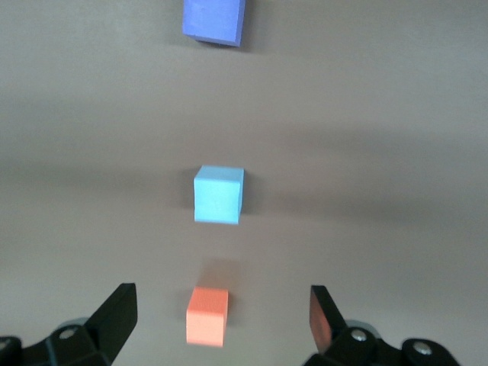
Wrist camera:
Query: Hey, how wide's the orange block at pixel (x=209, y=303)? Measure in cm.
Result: 6.2 centimeters.
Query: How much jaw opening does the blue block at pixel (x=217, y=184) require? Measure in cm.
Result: 6.2 centimeters.
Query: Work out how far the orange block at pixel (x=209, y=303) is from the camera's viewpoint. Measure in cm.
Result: 48.7 centimeters.
